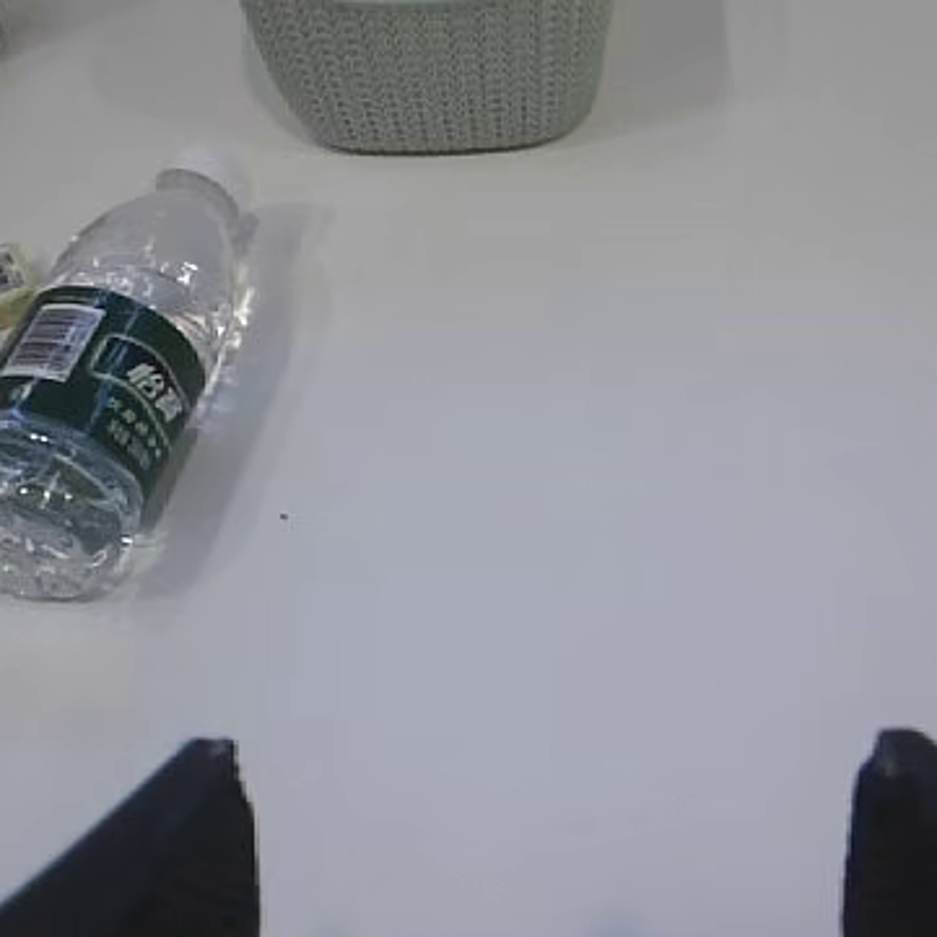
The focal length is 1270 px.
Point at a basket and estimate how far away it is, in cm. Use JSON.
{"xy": [421, 48], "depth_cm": 47.9}
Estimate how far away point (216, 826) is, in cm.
10.5
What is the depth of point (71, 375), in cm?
37.8
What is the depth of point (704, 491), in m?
0.415
